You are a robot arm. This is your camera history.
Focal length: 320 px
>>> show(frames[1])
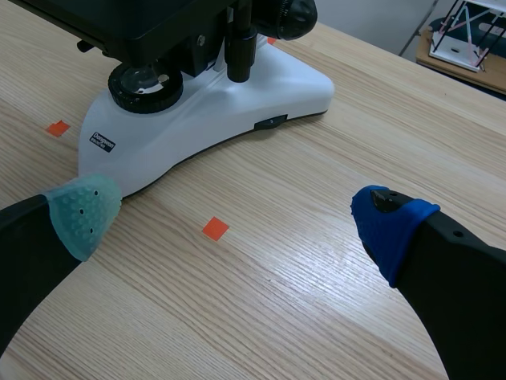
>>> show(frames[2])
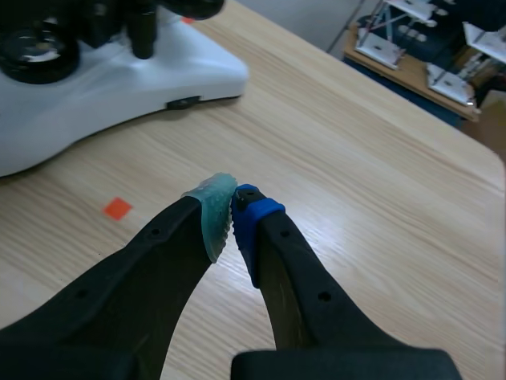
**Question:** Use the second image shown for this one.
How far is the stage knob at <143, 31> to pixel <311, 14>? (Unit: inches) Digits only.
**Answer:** 47.8

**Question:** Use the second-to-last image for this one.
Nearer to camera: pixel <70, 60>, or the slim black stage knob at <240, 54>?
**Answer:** slim black stage knob at <240, 54>

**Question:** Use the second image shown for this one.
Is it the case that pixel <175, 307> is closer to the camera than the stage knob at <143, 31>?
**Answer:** yes

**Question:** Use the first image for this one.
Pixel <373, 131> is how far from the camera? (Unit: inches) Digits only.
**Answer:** 15.1

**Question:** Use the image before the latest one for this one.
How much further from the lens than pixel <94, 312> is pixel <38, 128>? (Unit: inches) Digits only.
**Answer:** 3.5

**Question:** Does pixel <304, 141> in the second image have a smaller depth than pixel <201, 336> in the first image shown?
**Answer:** no

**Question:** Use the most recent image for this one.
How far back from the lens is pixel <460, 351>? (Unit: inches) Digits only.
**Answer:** 12.5

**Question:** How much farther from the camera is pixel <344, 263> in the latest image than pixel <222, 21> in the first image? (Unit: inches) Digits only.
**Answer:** 1.9

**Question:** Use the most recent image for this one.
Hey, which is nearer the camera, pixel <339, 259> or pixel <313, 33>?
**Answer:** pixel <339, 259>

